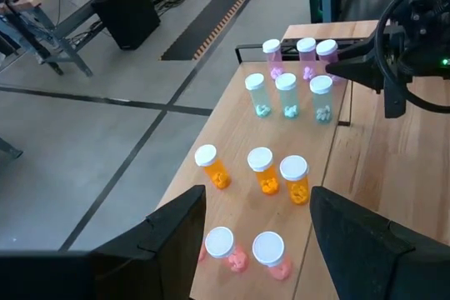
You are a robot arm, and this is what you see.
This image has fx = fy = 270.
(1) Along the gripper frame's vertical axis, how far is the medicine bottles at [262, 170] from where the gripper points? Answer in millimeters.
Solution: Down 59 mm.
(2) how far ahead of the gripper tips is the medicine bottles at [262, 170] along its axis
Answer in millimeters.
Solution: ~162 mm.
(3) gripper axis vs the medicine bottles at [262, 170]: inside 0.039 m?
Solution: No.
